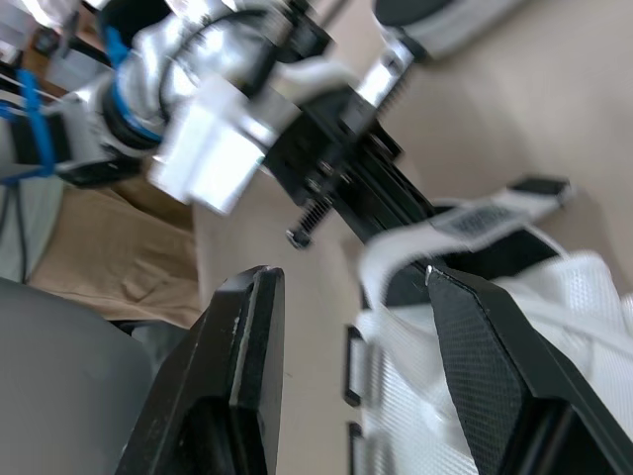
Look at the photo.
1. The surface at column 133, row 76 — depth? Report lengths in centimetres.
approx. 25.5 cm
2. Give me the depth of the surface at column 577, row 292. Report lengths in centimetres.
approx. 13.4 cm
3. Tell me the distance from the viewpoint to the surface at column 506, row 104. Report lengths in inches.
approx. 8.2 in
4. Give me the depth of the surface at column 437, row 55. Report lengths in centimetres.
approx. 24.1 cm
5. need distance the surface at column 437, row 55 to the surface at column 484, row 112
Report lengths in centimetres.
approx. 5.4 cm
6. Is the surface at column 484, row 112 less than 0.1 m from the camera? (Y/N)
N
